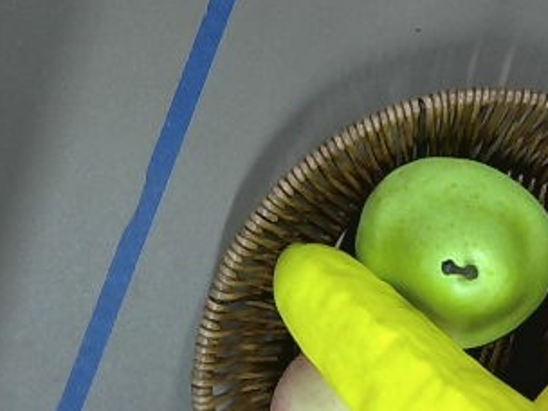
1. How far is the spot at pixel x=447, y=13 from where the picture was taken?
About 35.6 centimetres.
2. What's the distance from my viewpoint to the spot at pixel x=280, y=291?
About 29.5 centimetres.
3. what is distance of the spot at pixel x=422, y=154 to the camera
About 32.6 centimetres.
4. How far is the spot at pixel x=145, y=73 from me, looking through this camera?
About 35.0 centimetres.
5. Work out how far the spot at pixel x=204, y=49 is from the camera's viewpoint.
About 35.0 centimetres.
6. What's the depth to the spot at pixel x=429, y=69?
About 36.1 centimetres.
